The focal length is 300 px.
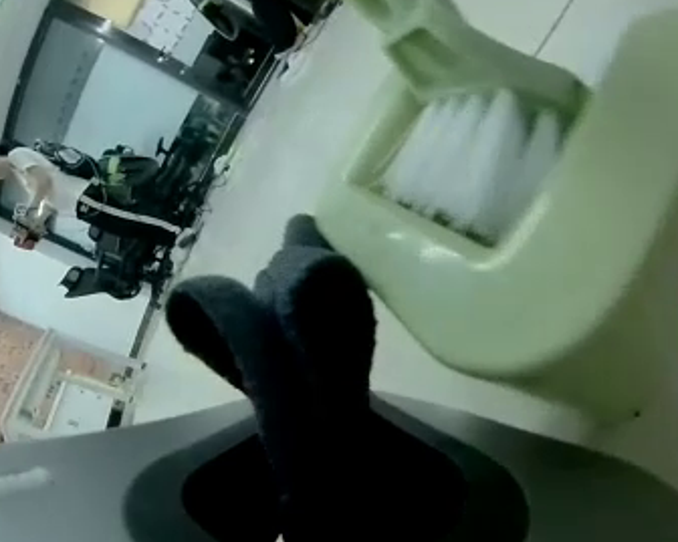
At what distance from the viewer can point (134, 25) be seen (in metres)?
2.131

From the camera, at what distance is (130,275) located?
95.55 inches

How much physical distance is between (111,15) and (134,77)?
2.320 feet

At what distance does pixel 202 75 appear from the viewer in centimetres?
261.6

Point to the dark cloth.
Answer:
[309, 343]

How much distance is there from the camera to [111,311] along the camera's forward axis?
136.91 inches

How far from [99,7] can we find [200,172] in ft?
6.913

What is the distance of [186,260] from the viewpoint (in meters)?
1.760

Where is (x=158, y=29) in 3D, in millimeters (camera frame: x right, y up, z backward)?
(-1805, 2367, -2228)

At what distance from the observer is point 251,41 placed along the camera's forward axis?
8.350 feet

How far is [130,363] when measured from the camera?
78.62 inches

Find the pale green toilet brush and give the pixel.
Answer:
[580, 283]

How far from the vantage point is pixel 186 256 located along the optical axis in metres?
1.785

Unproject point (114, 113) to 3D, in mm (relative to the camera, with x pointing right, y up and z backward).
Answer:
(-2411, 1639, -2568)
